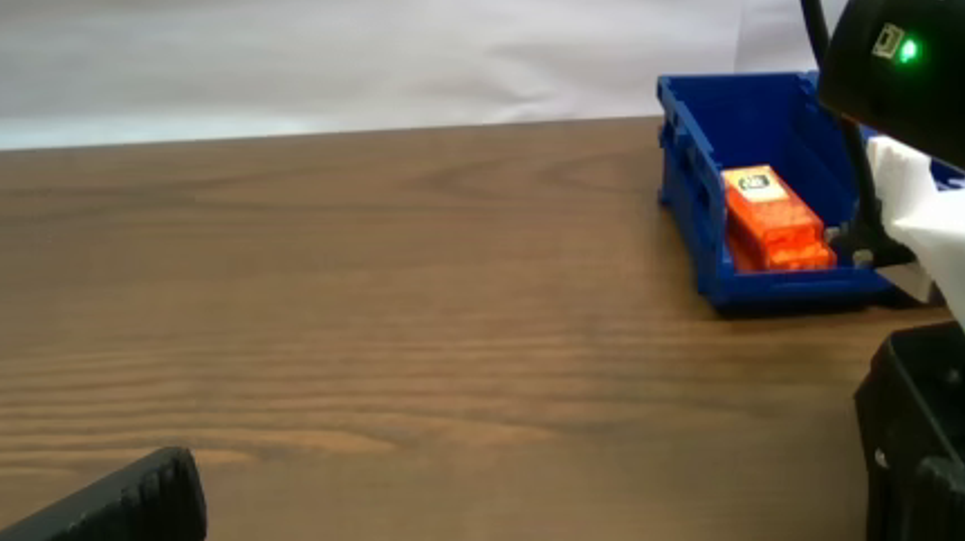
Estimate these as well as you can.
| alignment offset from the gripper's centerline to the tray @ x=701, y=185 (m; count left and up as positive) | -0.07, -0.08 |
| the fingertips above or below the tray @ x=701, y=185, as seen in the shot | below |
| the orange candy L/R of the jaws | right |
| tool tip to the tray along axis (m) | 0.30 |
